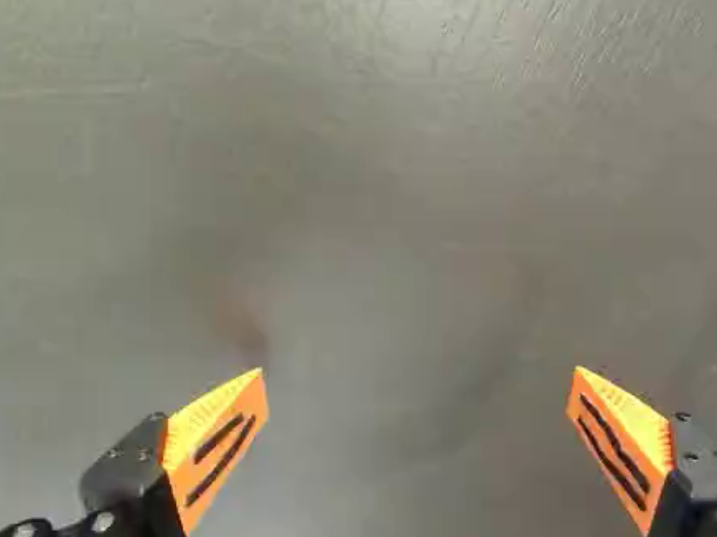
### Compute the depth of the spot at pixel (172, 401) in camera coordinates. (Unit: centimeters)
I'd say 22.5 cm.

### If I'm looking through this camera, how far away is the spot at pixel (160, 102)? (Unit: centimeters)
It's about 17.4 cm away.

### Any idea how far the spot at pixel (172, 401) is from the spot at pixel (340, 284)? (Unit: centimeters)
Looks like 11.2 cm.

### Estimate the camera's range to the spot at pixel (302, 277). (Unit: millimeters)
The camera is 205 mm from the spot at pixel (302, 277).

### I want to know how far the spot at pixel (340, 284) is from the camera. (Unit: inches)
8.2 in or so.

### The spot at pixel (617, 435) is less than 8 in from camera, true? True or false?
true

